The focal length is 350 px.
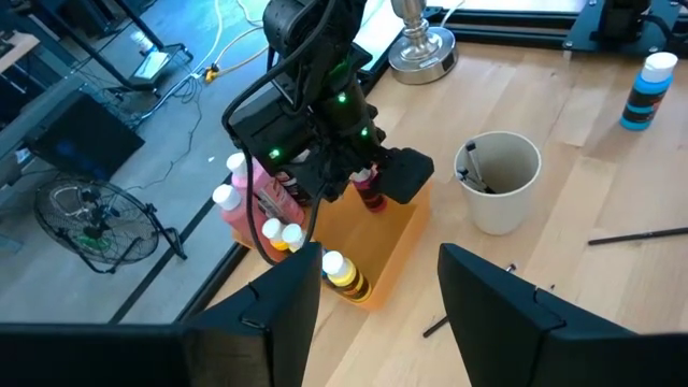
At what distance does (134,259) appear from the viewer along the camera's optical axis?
6.156ft

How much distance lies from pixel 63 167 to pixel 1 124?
1.880ft

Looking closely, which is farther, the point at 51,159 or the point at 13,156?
the point at 13,156

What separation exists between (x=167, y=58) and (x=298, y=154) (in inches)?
131.43

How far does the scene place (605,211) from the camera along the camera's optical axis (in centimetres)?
41.9

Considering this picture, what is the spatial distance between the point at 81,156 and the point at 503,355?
9.858ft

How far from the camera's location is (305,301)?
82 millimetres

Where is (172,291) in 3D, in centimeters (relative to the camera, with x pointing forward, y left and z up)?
(175.3, 88.6, -48.1)

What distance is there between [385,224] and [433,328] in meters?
0.164

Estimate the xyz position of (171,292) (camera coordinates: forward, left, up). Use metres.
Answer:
(1.752, 0.891, -0.486)

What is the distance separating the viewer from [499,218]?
0.402 metres

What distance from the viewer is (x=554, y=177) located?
1.526ft

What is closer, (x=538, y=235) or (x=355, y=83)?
(x=355, y=83)

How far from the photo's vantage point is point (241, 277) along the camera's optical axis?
1.838 feet

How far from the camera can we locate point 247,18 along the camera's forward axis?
3200 mm

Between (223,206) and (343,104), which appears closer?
(343,104)

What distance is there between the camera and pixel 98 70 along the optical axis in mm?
3430
